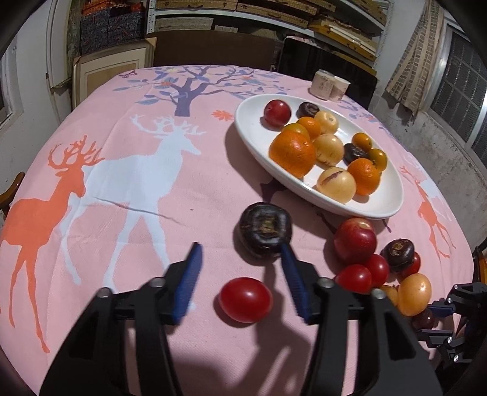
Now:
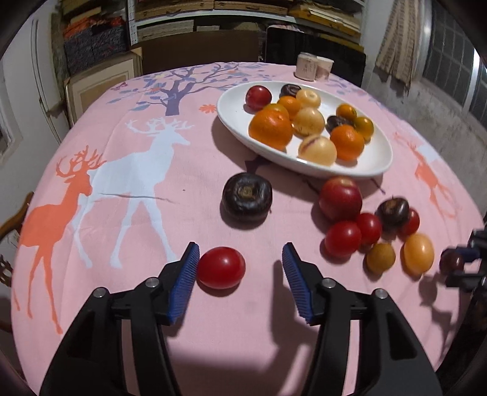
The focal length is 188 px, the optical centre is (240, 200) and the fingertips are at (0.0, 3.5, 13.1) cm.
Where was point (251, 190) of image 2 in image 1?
[271, 224]
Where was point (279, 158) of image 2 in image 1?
[297, 188]
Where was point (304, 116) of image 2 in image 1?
[326, 142]
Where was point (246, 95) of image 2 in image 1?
[264, 108]
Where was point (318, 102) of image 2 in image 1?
[336, 127]
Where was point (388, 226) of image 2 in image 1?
[393, 267]
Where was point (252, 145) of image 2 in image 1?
[270, 167]
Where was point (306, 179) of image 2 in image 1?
[321, 213]
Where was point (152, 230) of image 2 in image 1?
[153, 253]
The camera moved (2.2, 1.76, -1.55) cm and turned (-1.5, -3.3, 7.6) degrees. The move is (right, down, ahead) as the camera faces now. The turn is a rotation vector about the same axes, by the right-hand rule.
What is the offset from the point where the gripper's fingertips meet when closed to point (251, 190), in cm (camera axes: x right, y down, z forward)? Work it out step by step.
Same point in image 1: (271, 224)
Lens distortion: small
With the camera's turn undone = (271, 224) rotated by (1.5, 3.3, -7.6) degrees = (285, 214)
Parallax in x = 285 - 251 = 34 px
Pixels from centre = 285 - 240 = 45 px
Depth = (focal length * move right - pixels from centre * move ahead) / parallax = (188 * 2.2 - 45 * (-1.55)) / 34 = (413.6 - (-69.75)) / 34 = 483.35 / 34 = 14.2 cm
Right of the camera = (x - centre x) * depth / focal length = (251 - 240) * 14.2 / 188 = 0.8 cm
Down from the camera = (y - centre y) * depth / focal length = (190 - 200) * 14.2 / 188 = -0.8 cm
Offset = (right, down, depth) - fingertips = (0.8, -0.8, 14.2) - (0.0, 3.5, 13.1) = (0.8, -4.3, 1.1) cm
Would the fingertips close on that exact spot? no
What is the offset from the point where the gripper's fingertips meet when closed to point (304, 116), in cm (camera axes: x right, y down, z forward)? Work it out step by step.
Same point in image 1: (326, 142)
Lens distortion: large, but it has little effect on this depth
With the camera's turn undone = (326, 142) rotated by (1.5, 3.3, -7.6) degrees = (331, 123)
Parallax in x = 331 - 304 = 27 px
Pixels from centre = 331 - 240 = 91 px
Depth = (focal length * move right - pixels from centre * move ahead) / parallax = (188 * 2.2 - 91 * (-1.55)) / 27 = (413.6 - (-141.05)) / 27 = 554.65 / 27 = 20.5 cm
Right of the camera: about 7.9 cm
Down from the camera: about -10.4 cm
Offset = (right, down, depth) - fingertips = (7.9, -10.4, 20.5) - (0.0, 3.5, 13.1) = (7.9, -13.9, 7.4) cm
Would the fingertips close on that exact spot? no
